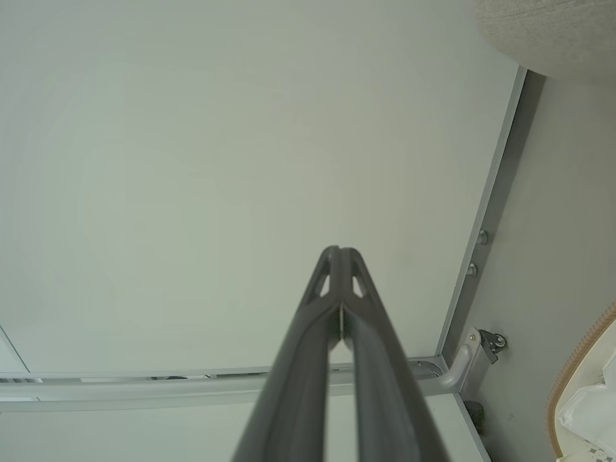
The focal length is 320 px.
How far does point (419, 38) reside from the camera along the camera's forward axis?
53.4cm

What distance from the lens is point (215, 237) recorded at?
0.730 metres

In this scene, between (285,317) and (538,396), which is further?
(285,317)

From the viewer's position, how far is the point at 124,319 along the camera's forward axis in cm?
85.0

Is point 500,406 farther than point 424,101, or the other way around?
point 500,406

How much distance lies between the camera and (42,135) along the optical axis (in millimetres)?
608

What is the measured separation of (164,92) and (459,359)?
0.891 metres

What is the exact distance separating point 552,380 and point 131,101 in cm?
96.9

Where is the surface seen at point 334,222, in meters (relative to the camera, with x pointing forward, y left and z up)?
(0.716, -0.062, 0.019)

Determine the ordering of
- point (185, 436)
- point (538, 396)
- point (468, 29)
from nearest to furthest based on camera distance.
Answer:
point (468, 29) → point (538, 396) → point (185, 436)

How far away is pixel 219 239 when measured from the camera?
0.733 m

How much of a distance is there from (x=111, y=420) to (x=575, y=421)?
3.102ft

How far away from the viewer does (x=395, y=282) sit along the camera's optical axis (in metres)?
0.804

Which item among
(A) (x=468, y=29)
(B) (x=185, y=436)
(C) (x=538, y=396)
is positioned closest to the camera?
(A) (x=468, y=29)

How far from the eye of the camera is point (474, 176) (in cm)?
66.1

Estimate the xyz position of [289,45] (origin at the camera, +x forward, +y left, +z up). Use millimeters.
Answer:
(546, 33, 323)

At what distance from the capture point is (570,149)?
539mm

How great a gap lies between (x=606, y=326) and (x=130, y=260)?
2.854 ft

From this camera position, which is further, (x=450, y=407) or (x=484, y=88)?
(x=450, y=407)

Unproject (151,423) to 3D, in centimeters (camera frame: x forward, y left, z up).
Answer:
(76.4, 37.4, -46.2)

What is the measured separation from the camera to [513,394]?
0.693 meters

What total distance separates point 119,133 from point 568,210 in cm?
85.8

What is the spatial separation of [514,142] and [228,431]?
37.35 inches
